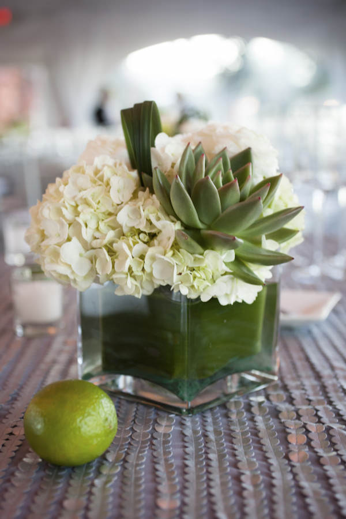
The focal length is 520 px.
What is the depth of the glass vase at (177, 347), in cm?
55.4
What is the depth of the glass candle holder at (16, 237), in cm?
86.9
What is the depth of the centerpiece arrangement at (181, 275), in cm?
51.3
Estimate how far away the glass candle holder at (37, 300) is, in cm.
81.9
